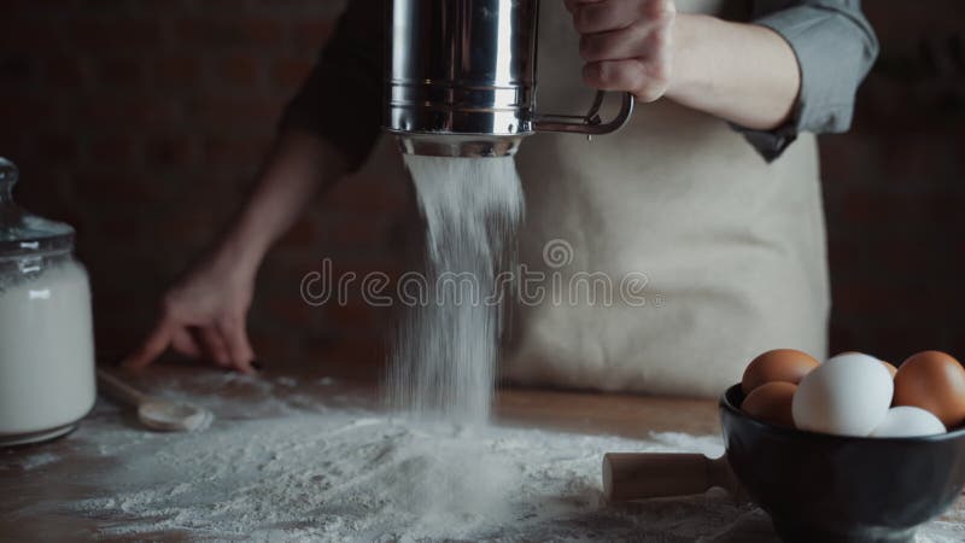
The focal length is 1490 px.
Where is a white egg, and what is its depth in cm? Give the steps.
Location: (843, 396)
Endpoints: (793, 414), (890, 379)
Size in the image = sqrt((890 - 793)^2 + (414 - 379)^2) = 103 px
Real size: about 6.0 cm
Depth = focal length * real size / size in the image = 1490 * 6.0 / 103 = 86.8 cm
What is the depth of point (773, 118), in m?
1.189
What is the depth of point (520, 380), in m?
1.275
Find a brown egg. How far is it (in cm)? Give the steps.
Location: (777, 368)
Endpoints: (741, 380), (816, 360)
Size in the image = sqrt((816 - 741)^2 + (380 - 360)^2) = 78 px
Real size: about 4.9 cm
Depth = focal length * real size / size in the image = 1490 * 4.9 / 78 = 93.6 cm
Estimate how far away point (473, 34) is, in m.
0.897
